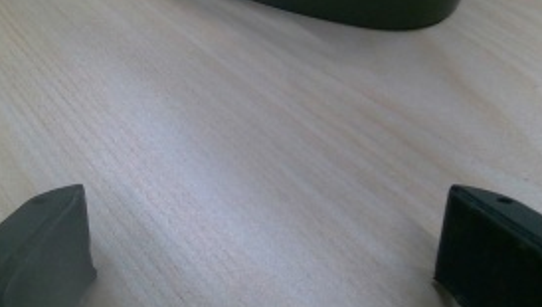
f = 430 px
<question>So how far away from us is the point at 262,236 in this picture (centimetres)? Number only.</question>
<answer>10.5</answer>
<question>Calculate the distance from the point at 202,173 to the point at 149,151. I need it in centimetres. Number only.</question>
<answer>1.6</answer>
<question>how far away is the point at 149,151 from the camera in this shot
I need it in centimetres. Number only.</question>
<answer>11.5</answer>
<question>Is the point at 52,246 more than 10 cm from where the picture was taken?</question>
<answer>nope</answer>
